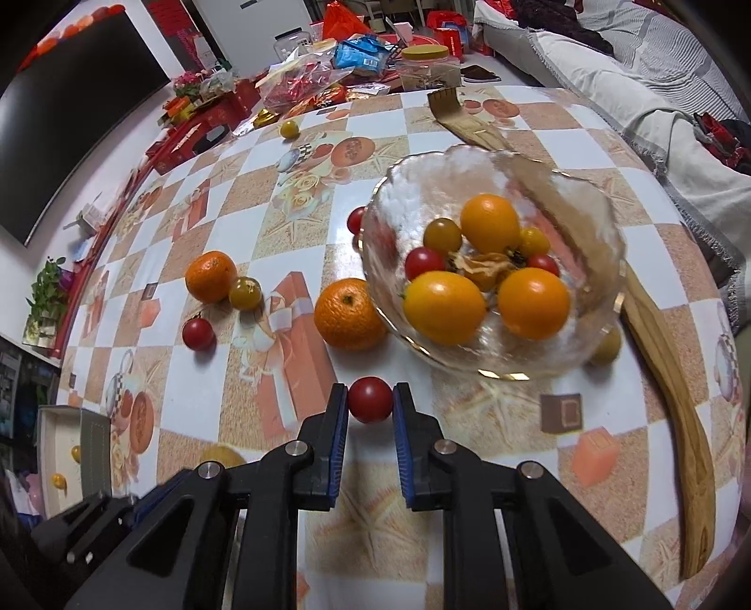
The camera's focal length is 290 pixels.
Q: Looking at a see-through print of this image from the printed side, is the red tomato at (369,397) to the left or right of the large orange at (210,276)?
A: Right
Q: From the camera's view, which side of the large orange at (210,276) should you push, left or right, to slide it toward the red tomato at (369,397)?
A: Left
Q: Reading the picture as a north-up map, is the red tomato at (369,397) further south than the large orange at (210,276)?
A: Yes
Q: Compared with the red tomato at (369,397), does the large orange at (210,276) need the focus ring turned more toward infinity?
A: Yes
